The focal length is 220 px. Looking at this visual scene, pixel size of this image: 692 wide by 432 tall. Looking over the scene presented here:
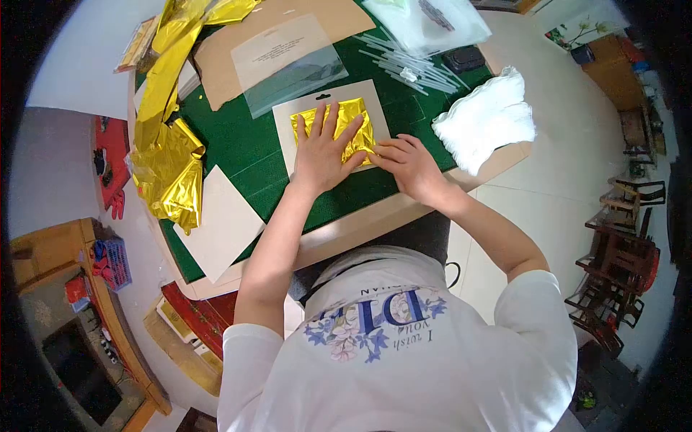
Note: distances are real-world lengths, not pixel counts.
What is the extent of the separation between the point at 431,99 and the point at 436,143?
0.302ft

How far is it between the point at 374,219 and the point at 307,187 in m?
0.126

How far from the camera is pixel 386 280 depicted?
0.333 m

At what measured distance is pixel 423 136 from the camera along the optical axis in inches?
14.82

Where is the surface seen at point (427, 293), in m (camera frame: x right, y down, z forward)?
(0.102, 0.102, 0.257)

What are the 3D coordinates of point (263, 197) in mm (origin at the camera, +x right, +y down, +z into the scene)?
(-156, -29, 386)

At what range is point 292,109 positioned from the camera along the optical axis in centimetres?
36.3

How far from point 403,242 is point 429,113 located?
0.933 feet

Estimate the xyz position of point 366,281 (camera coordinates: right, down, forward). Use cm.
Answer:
(2.9, 10.8, 34.1)

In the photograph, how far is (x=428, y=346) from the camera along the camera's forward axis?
18.9cm

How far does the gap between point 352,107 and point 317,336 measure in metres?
0.363

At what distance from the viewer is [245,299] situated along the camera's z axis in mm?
285

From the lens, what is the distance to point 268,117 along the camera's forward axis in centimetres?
36.7

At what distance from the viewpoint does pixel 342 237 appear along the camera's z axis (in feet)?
1.253

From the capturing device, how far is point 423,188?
1.068 ft

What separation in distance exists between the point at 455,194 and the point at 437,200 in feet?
0.103

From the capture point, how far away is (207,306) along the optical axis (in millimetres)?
524

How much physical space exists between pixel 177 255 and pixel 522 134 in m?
0.833
